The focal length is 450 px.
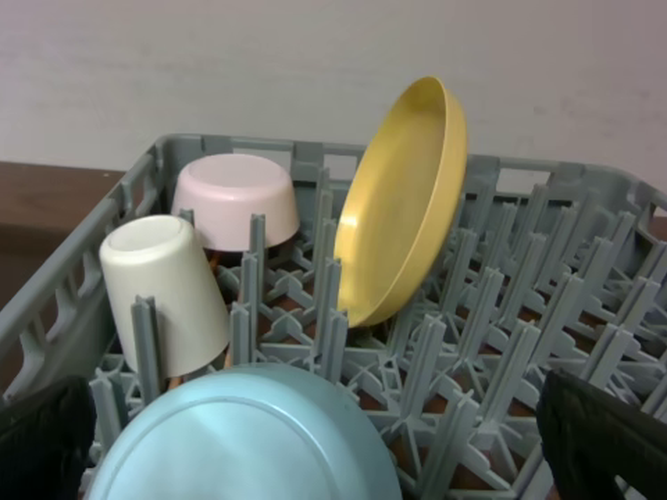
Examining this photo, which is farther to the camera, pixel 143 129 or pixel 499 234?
pixel 143 129

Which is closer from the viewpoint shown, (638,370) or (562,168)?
(638,370)

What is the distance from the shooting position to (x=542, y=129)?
59.6 centimetres

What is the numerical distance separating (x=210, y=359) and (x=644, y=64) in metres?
0.605

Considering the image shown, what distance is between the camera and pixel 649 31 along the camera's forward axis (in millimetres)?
542

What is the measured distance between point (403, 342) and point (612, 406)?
10.05 inches

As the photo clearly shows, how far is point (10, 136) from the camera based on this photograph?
1.882 feet

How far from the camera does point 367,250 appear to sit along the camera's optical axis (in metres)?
0.383

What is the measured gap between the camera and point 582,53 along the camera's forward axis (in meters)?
0.551

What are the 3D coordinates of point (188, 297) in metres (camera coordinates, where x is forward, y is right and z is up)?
(0.268, -0.088, -0.029)

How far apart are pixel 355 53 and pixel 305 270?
0.929 ft

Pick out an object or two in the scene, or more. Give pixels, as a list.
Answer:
- light blue dish (242, 445)

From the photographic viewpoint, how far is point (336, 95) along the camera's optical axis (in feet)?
1.852

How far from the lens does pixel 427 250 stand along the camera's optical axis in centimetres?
24.5

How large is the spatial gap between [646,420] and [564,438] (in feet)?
0.061

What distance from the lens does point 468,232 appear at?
0.356 metres

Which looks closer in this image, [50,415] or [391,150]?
[50,415]

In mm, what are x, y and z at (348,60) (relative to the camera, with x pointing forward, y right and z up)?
(544, 17, 229)
